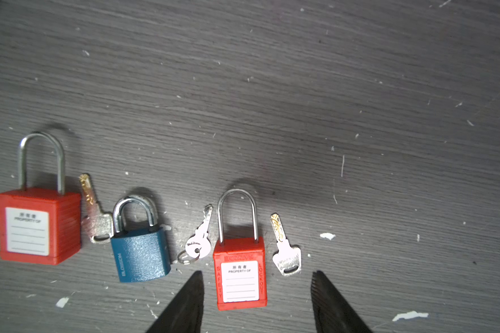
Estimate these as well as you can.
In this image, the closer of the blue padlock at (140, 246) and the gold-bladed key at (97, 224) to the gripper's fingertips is the blue padlock.
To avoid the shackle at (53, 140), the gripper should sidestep right.
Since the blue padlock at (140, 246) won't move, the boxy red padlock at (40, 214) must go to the right in the image to meet it.
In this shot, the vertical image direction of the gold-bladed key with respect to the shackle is down.
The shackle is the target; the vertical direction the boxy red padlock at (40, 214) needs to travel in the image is up.
